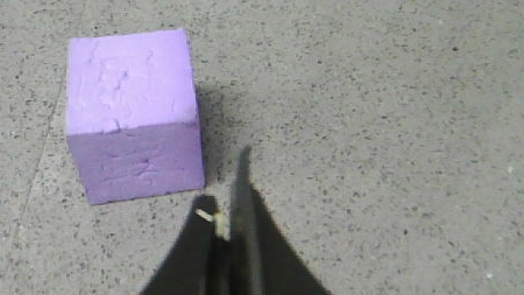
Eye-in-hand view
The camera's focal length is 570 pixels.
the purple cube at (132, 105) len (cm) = 8.0
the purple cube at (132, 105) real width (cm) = 5.7
